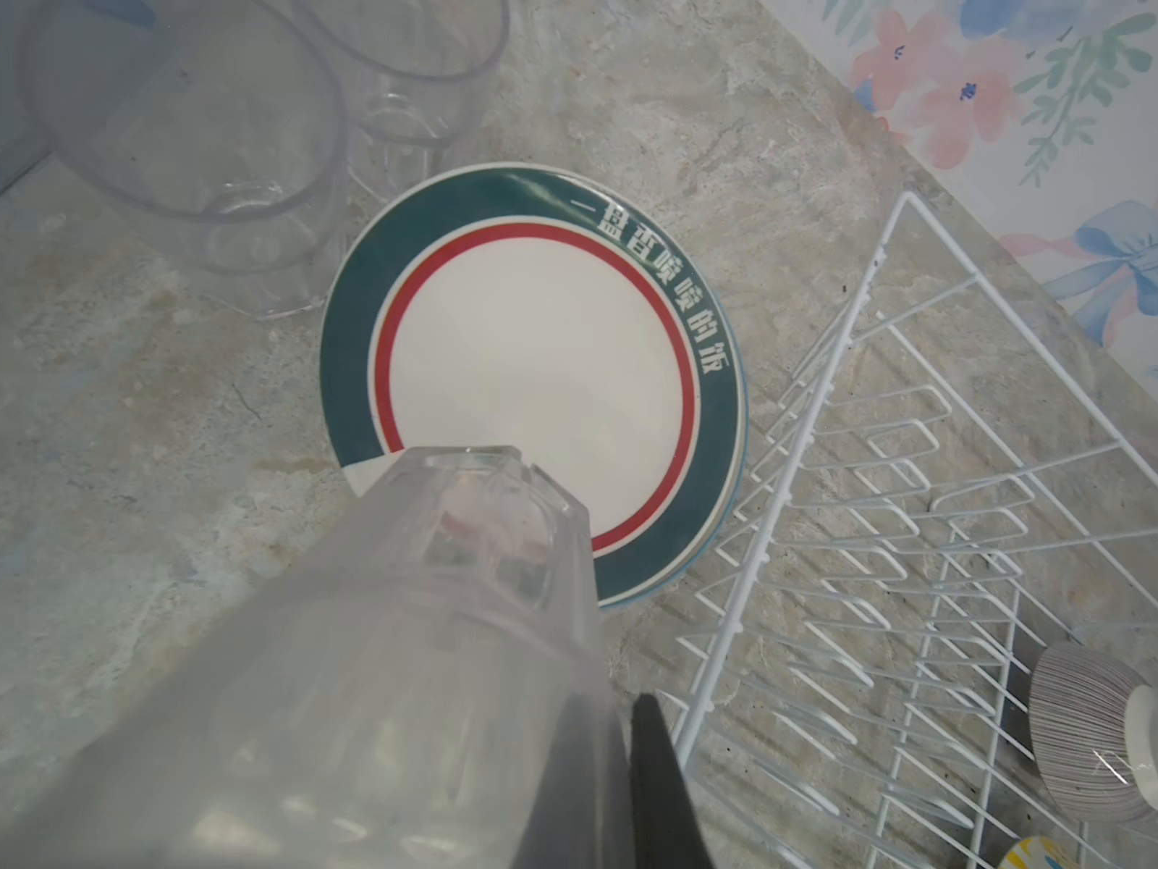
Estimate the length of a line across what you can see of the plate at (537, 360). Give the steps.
True span ≈ 20.2 cm
Opposite edges: (338, 274), (742, 460)
Span in the image = √((742 - 338)² + (460 - 274)²) = 445 px
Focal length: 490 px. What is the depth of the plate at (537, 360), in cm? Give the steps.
Depth = focal length × true span / span in the image = 490 × 20.2 / 445 = 22.2 cm
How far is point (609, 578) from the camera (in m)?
0.223
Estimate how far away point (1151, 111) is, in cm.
38.0
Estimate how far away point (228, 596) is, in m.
0.203
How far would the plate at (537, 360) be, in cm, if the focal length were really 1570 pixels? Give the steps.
Depth = focal length × true span / span in the image = 1570 × 20.2 / 445 = 71.3 cm
